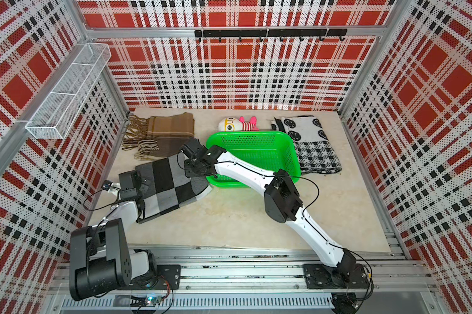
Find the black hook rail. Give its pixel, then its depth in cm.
(259, 33), 90.3 cm
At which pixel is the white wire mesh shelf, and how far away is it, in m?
(48, 121), 0.689 m
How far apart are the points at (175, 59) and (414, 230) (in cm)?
115.3
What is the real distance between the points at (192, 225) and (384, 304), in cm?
65.7
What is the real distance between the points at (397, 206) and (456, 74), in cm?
50.3
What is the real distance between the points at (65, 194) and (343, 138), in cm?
120.7
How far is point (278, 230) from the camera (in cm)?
85.2
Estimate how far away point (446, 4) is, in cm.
69.4
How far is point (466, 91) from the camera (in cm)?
63.8
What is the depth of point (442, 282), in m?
0.711
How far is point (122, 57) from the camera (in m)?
1.020
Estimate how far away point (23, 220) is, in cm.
64.3
